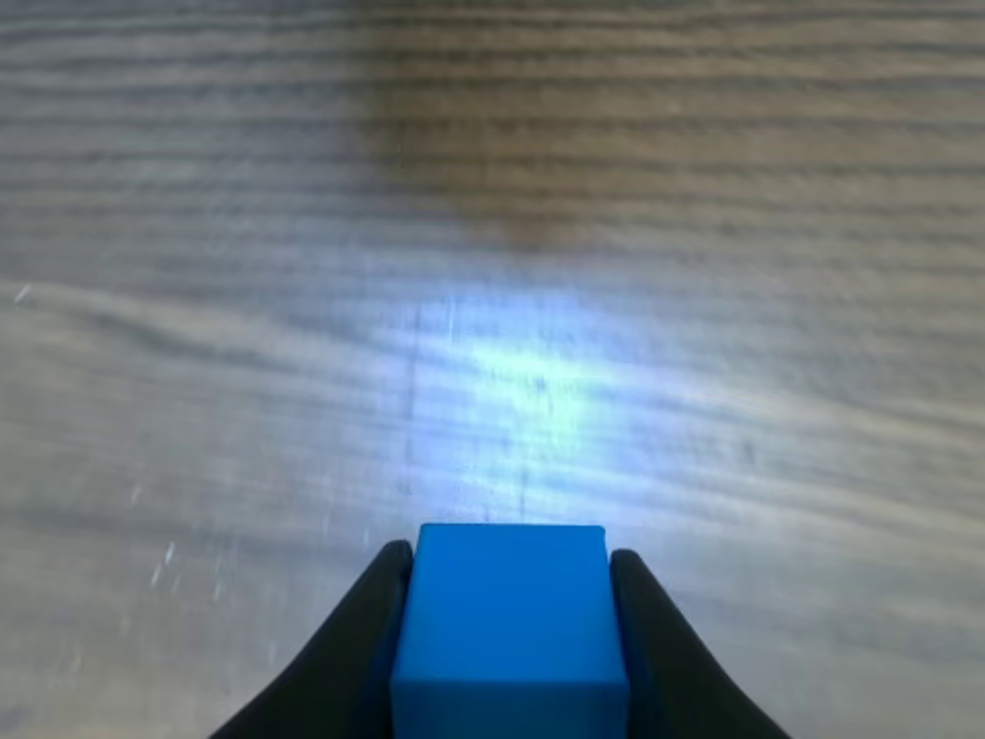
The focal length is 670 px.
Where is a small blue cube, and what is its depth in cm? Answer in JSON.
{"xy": [507, 670], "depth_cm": 7.1}
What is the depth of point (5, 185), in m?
0.18
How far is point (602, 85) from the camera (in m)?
0.16
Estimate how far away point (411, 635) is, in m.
0.07
